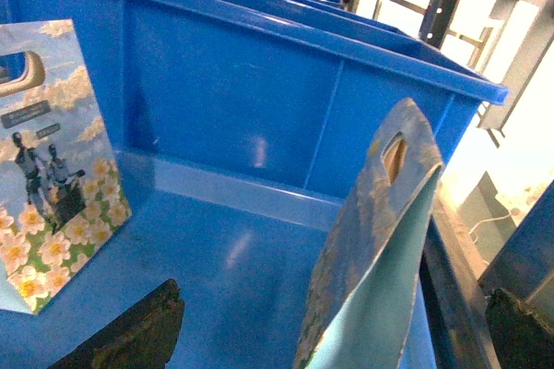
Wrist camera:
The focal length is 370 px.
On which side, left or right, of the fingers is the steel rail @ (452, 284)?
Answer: Going by the photo, right.
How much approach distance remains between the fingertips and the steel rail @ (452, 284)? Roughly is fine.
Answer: Approx. 162 mm.
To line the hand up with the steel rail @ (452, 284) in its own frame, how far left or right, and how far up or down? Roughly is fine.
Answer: Move the gripper 116 mm to the right and 141 mm down.
